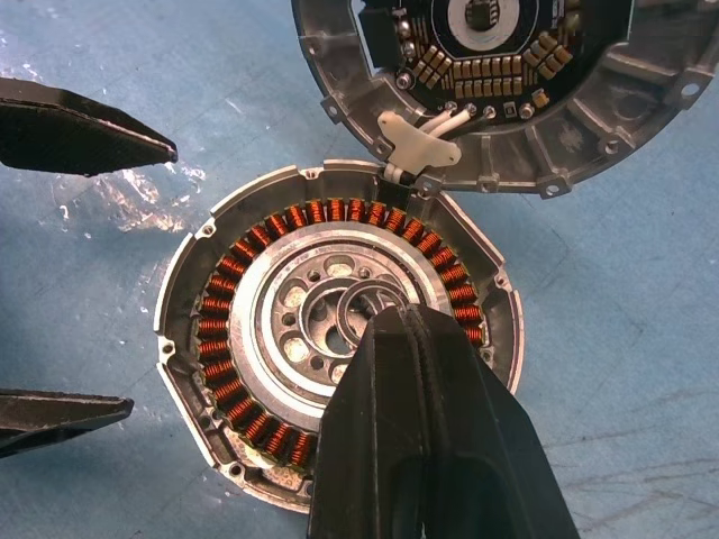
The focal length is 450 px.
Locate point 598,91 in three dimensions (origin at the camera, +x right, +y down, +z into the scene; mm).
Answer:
(54, -40, 98)

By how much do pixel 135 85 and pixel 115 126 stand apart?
76mm

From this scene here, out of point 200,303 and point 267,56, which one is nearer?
point 200,303

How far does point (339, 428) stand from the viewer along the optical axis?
0.07m

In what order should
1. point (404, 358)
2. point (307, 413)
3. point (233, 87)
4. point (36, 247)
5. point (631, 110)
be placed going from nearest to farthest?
point (404, 358) < point (631, 110) < point (307, 413) < point (36, 247) < point (233, 87)

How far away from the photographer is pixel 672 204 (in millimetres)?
183

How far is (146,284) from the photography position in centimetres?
15.5

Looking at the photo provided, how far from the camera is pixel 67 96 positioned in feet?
0.39

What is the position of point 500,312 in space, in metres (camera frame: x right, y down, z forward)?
(0.042, 0.013, 0.129)

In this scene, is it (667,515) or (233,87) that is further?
(233,87)

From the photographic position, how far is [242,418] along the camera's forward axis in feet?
0.38

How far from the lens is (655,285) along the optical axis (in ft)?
0.55

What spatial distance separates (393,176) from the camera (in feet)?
0.44

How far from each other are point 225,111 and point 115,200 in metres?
0.06

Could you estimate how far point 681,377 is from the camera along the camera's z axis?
156mm

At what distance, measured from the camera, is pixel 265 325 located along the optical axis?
0.13 metres

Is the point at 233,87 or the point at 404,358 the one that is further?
the point at 233,87

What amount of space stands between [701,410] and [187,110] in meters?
0.23

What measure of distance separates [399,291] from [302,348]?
3.3 cm

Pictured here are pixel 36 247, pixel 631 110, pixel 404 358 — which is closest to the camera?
pixel 404 358

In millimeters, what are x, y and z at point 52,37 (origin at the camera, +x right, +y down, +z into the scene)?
(-133, -102, 192)

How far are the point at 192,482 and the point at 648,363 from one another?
16.0cm

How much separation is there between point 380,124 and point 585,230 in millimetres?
102
